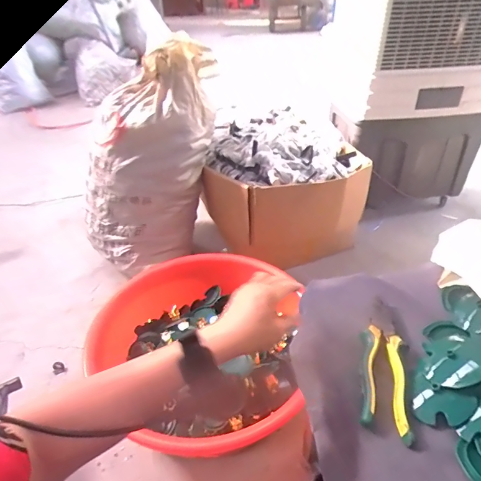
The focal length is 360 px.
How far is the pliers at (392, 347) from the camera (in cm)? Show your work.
Edge pixels: (387, 307), (401, 439)
Real size parallel to the image plane ≈ 17.2 cm
Size in the image = √((401 − 387)² + (439 − 307)²) = 133 px
Distance = focal length × real size ÷ size in the image = 360 × 17.2 ÷ 133 = 46.6 cm
